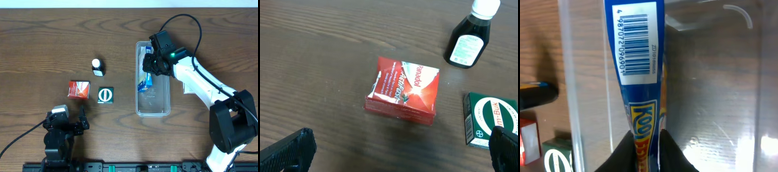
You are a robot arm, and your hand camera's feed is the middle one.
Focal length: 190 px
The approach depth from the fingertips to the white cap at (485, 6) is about 6.6 in.
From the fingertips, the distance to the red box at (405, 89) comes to 5.0 in.
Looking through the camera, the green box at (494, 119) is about 8.4 in away.
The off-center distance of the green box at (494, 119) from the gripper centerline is 4.5 in to the right.
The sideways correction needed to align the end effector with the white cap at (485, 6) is 4.3 in to the right.
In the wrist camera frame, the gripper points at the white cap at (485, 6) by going up.
